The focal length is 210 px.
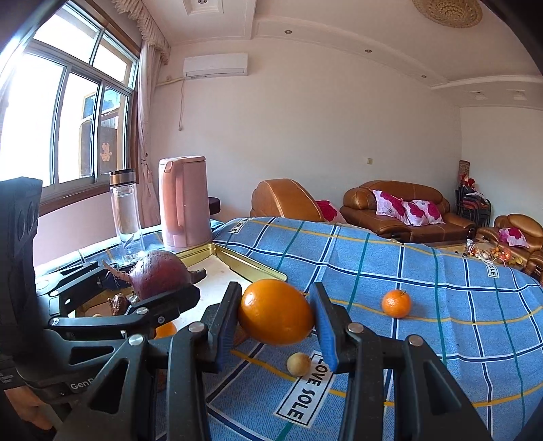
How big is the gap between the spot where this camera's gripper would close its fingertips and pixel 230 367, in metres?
0.137

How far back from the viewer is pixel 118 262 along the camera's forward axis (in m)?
0.403

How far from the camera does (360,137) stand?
2494 mm

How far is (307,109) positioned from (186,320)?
2.721 meters

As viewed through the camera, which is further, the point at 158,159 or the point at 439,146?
the point at 439,146

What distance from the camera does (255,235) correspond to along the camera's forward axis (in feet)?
1.614

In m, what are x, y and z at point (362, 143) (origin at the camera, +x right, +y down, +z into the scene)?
(1.230, -1.257, 2.523)

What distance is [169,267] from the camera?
0.438 feet

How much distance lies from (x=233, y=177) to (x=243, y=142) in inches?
18.12

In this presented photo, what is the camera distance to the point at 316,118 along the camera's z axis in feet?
7.722

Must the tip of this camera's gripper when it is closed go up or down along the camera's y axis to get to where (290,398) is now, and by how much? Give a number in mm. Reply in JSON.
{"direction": "down", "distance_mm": 124}

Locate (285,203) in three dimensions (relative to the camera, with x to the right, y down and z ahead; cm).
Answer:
(7.8, -20.0, 137.0)

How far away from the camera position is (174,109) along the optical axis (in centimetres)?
205.1

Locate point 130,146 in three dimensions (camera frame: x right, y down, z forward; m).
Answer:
(-1.551, -0.943, 1.725)

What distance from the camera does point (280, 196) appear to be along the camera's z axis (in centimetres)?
141.6

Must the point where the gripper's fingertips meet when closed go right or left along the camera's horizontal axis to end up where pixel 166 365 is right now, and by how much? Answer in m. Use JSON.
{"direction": "left", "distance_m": 0.042}

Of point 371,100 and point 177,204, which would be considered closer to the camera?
point 177,204

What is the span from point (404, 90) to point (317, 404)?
3909 millimetres

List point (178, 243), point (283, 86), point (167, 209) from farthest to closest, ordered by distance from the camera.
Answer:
point (283, 86)
point (178, 243)
point (167, 209)

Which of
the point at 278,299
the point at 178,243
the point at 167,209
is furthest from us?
the point at 178,243

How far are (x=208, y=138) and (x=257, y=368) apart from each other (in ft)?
8.416

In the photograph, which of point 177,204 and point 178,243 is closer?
point 177,204

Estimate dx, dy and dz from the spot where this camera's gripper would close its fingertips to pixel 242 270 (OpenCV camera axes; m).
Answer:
(-0.057, 0.028, 0.233)

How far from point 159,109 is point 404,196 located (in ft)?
11.404

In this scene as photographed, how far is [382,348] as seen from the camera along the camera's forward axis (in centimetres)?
6.4

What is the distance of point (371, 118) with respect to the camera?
2.419 m

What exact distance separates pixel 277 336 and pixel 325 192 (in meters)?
2.742
